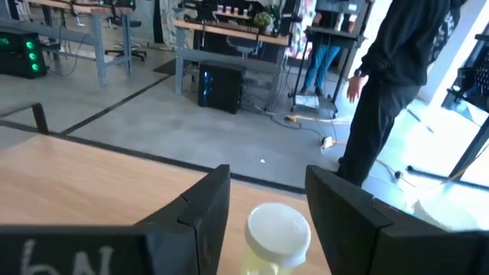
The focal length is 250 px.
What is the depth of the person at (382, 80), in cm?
142.5
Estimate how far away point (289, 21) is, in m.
3.131
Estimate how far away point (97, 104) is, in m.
2.656
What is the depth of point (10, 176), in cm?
18.7
